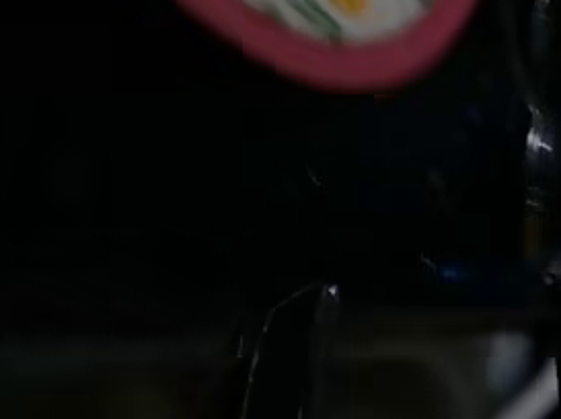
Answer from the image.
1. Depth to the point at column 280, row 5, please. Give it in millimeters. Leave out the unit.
156
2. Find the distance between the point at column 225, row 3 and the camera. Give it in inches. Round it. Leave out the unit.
5
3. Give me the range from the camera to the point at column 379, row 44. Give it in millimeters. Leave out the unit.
183
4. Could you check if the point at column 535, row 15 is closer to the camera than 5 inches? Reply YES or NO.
NO
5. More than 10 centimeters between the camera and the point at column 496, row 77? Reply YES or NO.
YES
